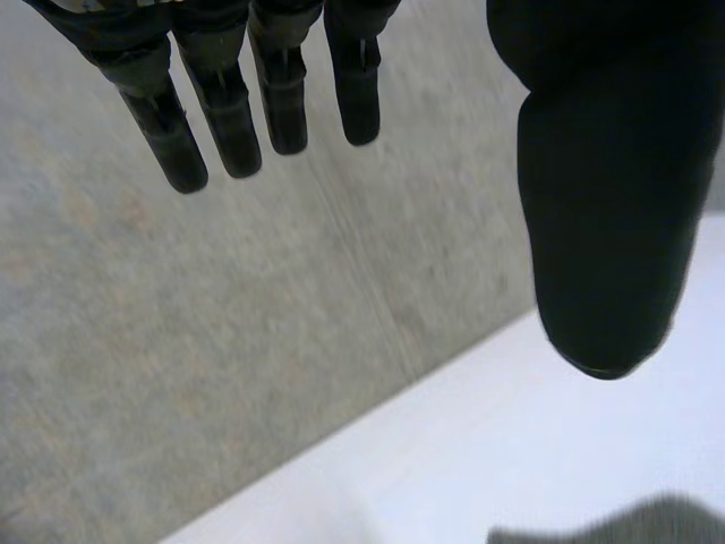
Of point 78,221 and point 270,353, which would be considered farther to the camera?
point 270,353

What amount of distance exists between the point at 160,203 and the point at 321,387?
0.340 m

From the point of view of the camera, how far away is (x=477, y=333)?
750 mm

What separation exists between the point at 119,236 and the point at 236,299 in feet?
0.546

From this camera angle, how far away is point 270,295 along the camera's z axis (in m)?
0.629

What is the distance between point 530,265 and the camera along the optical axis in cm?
78.1

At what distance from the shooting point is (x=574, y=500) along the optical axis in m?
0.402

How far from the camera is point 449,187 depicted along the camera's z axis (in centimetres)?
71.2

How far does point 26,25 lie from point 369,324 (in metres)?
0.568

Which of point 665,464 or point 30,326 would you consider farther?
point 30,326

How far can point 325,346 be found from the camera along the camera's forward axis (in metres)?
0.662

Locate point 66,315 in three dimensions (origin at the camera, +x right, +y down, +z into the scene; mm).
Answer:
(-370, 50, 548)

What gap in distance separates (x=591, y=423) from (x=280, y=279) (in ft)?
1.403

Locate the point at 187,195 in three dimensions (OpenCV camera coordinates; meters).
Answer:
(-0.232, -0.106, 0.584)

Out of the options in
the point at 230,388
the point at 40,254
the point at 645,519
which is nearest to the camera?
the point at 645,519

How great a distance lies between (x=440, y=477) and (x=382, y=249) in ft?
1.077

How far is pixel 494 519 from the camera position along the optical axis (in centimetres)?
42.2

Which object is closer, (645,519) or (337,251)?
(645,519)

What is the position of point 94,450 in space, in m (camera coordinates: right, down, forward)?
(-0.348, 0.226, 0.570)

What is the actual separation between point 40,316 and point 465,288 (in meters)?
0.597

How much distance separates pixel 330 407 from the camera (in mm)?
671

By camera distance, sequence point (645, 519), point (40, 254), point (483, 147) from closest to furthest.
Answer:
point (645, 519), point (40, 254), point (483, 147)

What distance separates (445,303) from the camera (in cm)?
72.5
